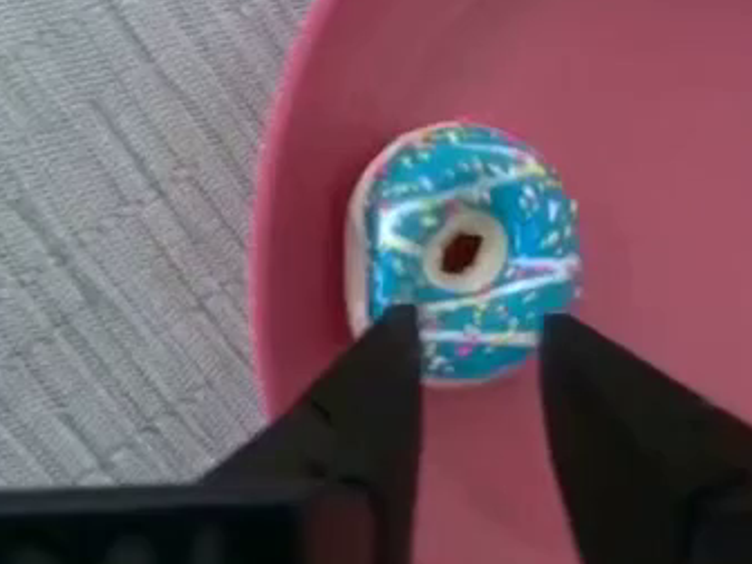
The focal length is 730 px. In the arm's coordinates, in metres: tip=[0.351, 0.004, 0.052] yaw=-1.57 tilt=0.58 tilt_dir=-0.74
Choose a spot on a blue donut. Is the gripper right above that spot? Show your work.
Blue donut: at (466, 254)
Spot straight below the gripper: (432, 330)
Offset right in the picture: about 0.009 m
Offset up in the picture: about 0.014 m
Picture right, in the arm's axes = (cos(yaw), sin(yaw)) = (cos(-1.57), sin(-1.57)) = (0.001, -1.000)
Picture up, in the arm's axes = (-sin(yaw), cos(yaw)) = (1.000, 0.001)
Move = offset right * picture right + offset up * picture up = 0.009 * (0.001, -1.000) + 0.014 * (1.000, 0.001) = (0.014, -0.009) m
New position = tip + move = (0.351, 0.004) + (0.014, -0.009) = (0.365, -0.005) m
Length of the move = sqrt(0.014^2 + (-0.009)^2) = 0.017 m
Lined up (within 0.02 m)? 0.017 < 0.02, so yes
